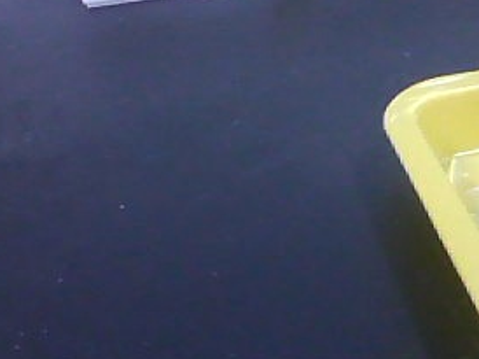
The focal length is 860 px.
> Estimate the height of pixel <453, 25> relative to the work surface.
Roughly 0.0 inches.
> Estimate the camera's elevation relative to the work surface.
Roughly 8.8 inches.
